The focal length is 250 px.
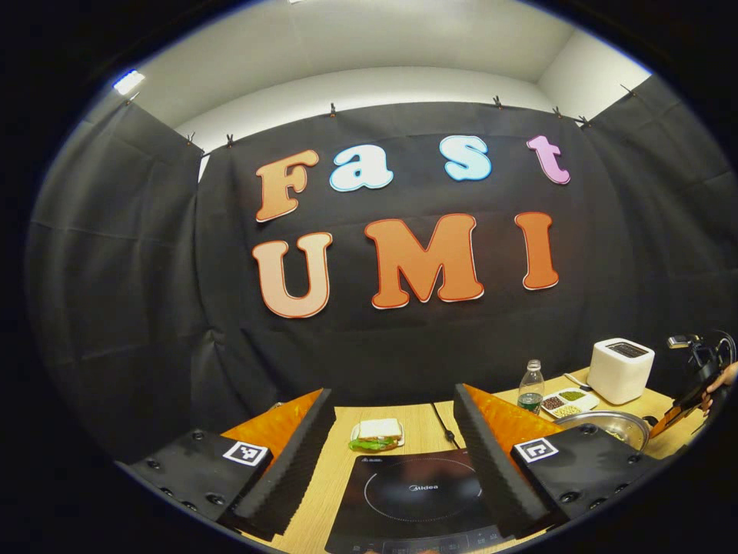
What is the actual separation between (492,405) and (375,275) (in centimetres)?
65.9

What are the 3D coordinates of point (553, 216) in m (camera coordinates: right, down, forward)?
(0.667, -0.255, 0.677)

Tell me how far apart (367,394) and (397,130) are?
1197 millimetres

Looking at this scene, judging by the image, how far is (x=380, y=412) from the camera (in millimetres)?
637

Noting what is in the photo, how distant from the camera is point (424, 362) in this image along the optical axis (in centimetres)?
70.1

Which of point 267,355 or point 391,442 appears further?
point 267,355

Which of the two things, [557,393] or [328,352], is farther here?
[328,352]

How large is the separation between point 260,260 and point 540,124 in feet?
4.95

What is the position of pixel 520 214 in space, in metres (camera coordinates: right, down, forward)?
(0.521, -0.251, 0.703)

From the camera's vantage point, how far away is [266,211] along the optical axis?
890mm

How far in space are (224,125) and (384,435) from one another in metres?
2.42

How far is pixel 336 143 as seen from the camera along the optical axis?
0.93 m

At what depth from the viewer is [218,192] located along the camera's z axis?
95.1cm

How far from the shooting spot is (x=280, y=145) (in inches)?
39.08

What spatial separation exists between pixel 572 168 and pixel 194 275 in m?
1.74

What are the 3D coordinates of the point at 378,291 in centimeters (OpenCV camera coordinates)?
(2.9, 4.9, 74.1)

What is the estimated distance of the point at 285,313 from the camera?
78.4 centimetres

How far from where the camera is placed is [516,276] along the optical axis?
67.1 cm

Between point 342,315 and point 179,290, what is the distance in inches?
26.90

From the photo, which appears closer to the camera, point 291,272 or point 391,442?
point 391,442

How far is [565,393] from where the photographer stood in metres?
0.45
